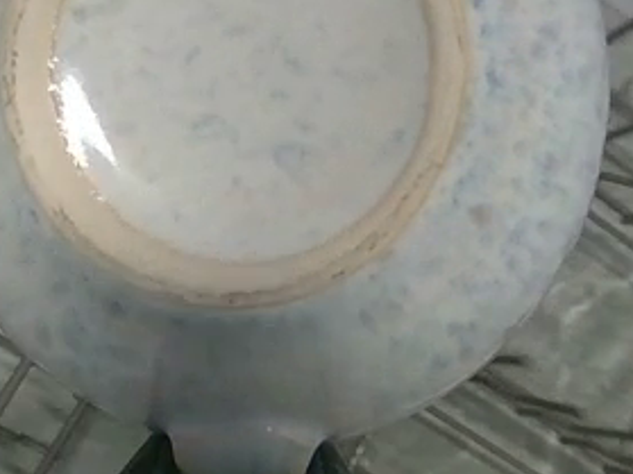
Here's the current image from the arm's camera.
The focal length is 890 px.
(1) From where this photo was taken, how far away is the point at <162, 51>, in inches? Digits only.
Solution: 4.2
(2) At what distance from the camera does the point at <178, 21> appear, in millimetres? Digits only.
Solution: 107
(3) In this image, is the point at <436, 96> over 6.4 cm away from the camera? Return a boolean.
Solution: true
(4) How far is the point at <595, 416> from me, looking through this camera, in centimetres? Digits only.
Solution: 44.2
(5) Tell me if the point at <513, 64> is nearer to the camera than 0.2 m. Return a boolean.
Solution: true
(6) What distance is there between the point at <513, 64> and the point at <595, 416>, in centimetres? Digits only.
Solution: 36.5
